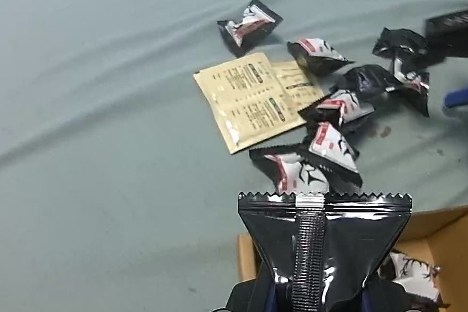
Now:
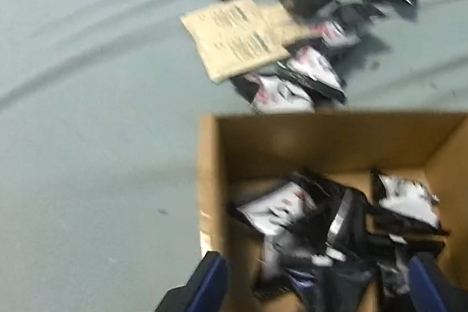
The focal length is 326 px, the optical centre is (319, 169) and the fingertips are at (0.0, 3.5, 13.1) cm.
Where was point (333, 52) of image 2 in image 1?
[349, 127]
